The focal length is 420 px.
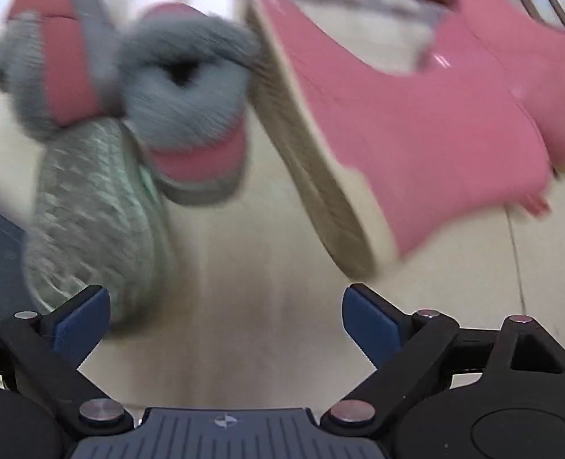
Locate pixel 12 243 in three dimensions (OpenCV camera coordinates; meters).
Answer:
(-0.166, 0.012, 0.226)

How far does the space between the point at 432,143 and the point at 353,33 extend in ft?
0.619

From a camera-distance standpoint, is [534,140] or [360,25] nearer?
[534,140]

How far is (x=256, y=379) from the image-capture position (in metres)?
0.266

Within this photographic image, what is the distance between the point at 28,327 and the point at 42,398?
0.025 metres

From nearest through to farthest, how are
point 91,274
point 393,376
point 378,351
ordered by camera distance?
point 393,376, point 378,351, point 91,274

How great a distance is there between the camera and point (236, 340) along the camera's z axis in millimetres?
274

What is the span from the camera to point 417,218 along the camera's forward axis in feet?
0.853

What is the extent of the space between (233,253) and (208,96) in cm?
11.2

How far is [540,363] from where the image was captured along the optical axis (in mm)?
80

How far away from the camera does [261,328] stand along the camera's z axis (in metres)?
0.279

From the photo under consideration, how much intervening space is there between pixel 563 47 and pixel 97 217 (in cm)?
43.5

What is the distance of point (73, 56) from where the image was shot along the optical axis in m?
0.254

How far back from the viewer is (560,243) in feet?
1.142

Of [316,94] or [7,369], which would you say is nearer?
[7,369]

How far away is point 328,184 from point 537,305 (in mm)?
226

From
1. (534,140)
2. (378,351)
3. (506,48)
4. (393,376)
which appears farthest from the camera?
(506,48)

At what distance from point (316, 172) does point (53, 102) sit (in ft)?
0.624

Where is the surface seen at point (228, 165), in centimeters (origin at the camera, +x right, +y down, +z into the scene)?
(-3.4, -4.1, 26.5)

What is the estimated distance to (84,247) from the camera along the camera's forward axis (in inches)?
7.88

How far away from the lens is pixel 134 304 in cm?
19.0

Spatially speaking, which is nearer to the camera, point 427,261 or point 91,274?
point 91,274

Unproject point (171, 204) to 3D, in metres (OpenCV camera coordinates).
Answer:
(-0.079, -0.018, 0.299)
